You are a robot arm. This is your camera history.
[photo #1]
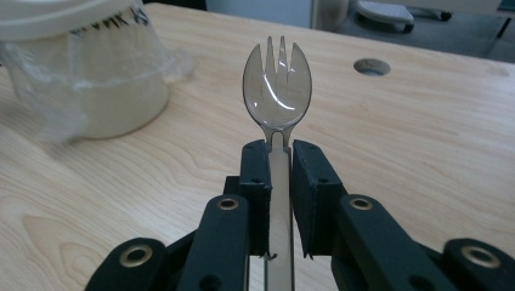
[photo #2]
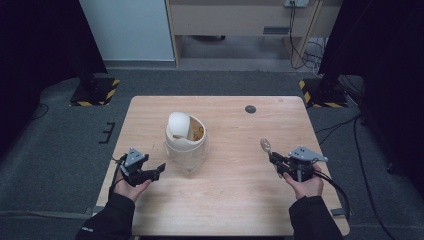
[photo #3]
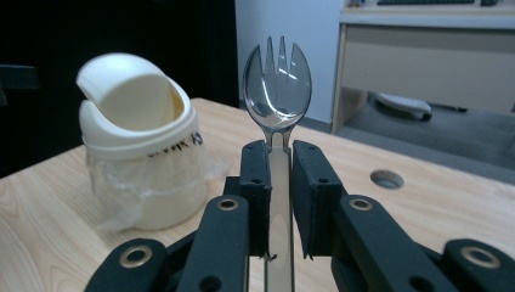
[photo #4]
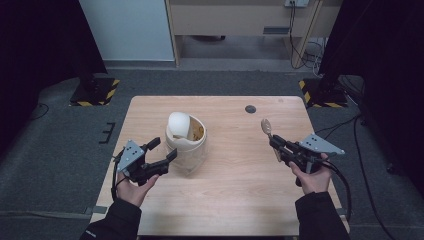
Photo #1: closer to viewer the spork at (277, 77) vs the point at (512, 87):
The spork at (277, 77)
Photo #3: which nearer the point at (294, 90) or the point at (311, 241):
The point at (311, 241)
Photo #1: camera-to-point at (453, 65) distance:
35.7 centimeters
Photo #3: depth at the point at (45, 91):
118.9 centimeters
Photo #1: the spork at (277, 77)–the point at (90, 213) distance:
22.3 centimeters
